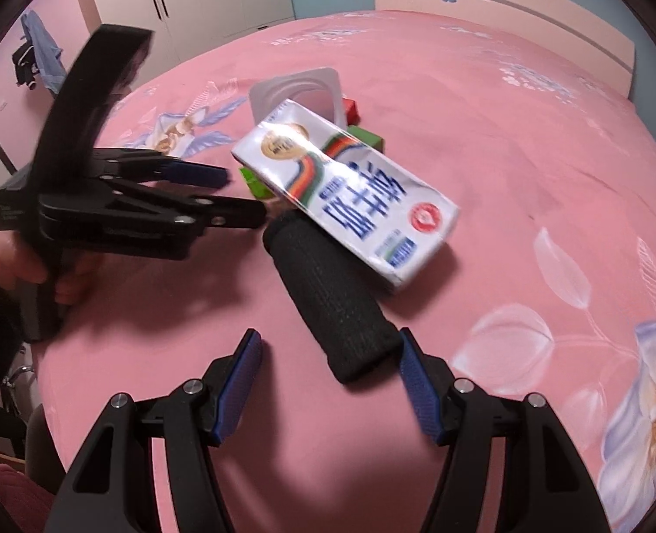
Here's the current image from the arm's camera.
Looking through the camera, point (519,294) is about 0.12 metres away.
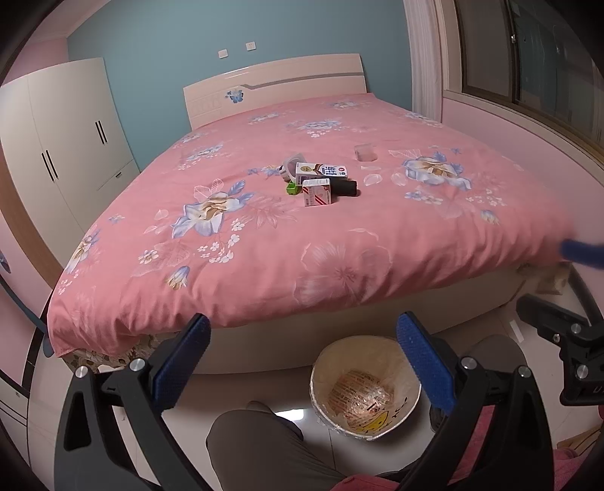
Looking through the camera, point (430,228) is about 0.35 metres away.
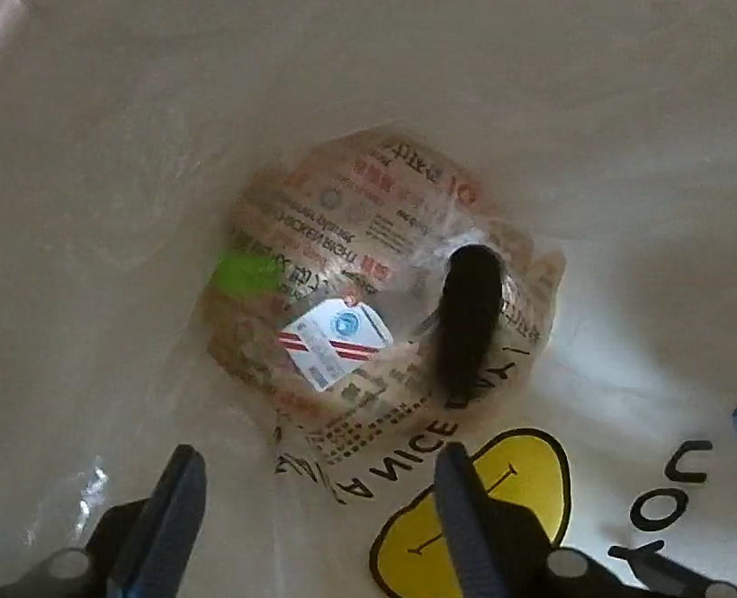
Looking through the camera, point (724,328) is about 0.19 metres away.
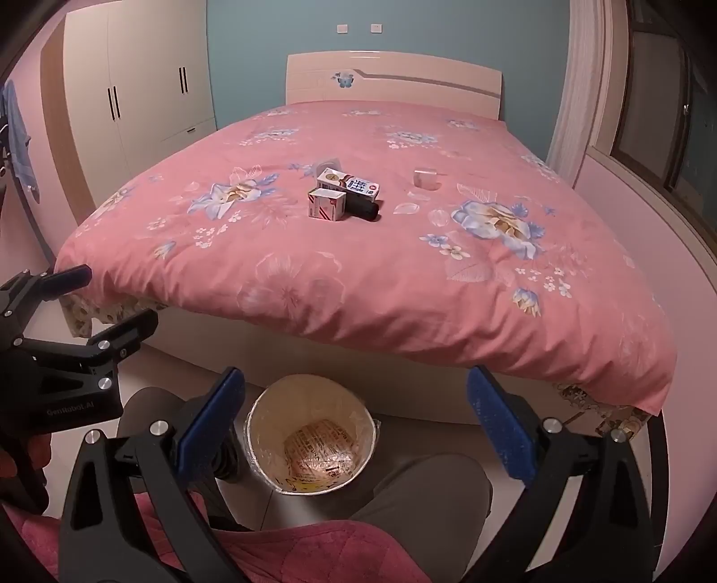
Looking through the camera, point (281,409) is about 0.59 metres away.
